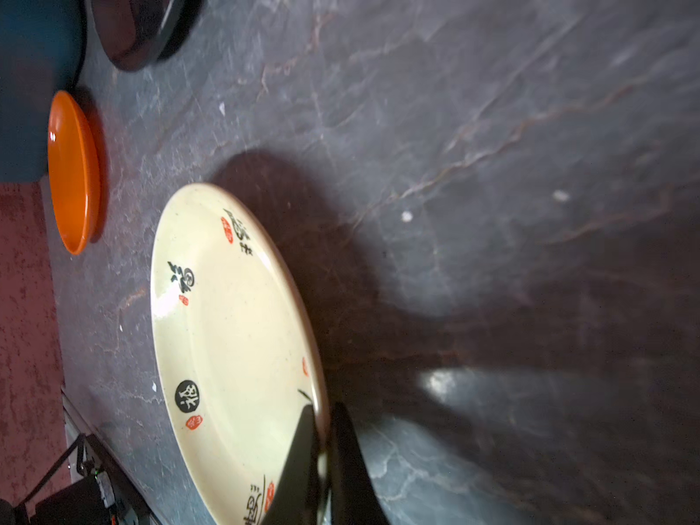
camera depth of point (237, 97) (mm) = 135
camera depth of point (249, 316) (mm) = 135
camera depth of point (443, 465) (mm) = 99
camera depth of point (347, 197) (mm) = 108
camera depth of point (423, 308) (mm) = 97
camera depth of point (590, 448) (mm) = 78
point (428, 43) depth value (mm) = 87
